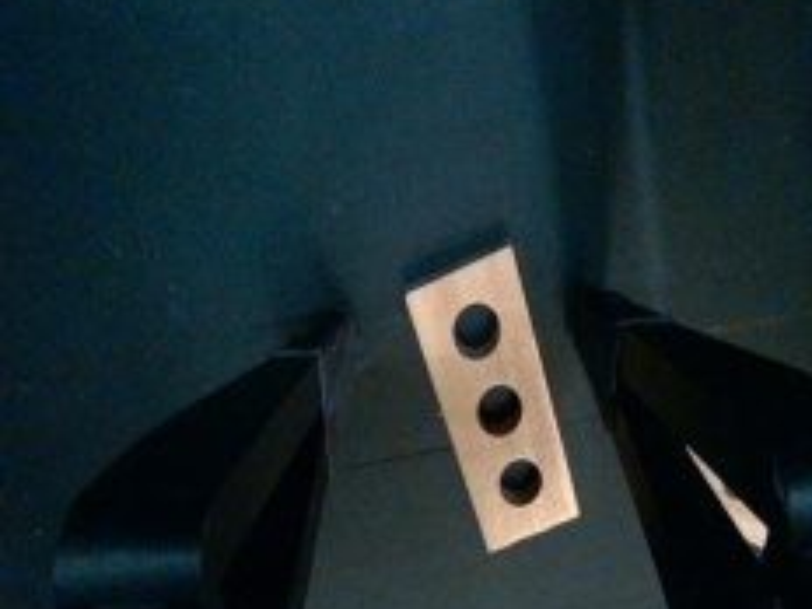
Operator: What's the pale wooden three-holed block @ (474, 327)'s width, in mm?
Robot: 27 mm.
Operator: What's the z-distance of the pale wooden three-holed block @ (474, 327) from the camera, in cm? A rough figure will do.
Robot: 15 cm.
